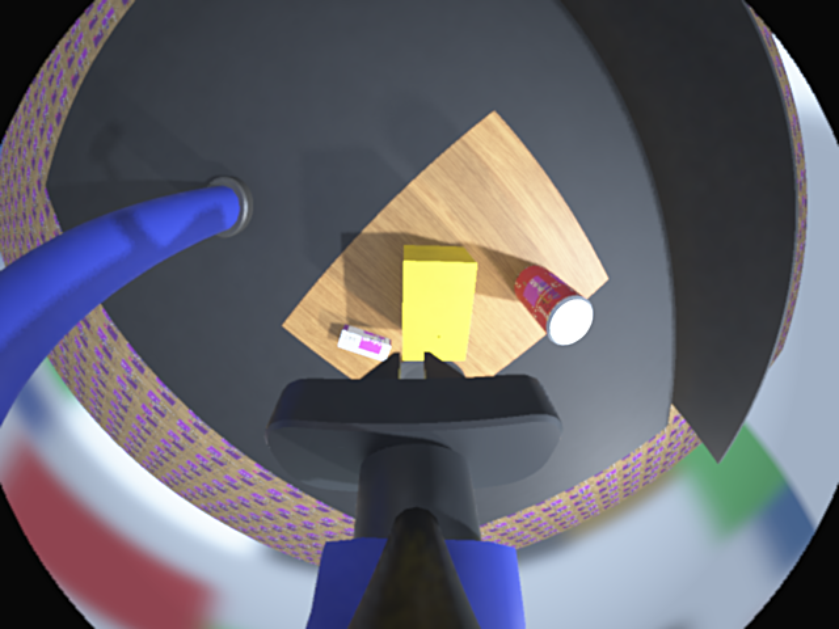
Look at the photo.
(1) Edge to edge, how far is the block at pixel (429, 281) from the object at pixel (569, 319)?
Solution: 8.2cm.
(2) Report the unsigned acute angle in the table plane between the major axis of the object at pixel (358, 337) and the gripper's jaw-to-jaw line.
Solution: 23°.
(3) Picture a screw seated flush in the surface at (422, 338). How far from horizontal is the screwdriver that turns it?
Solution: 90°.
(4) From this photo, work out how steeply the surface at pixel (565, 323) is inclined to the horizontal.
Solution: 0°.
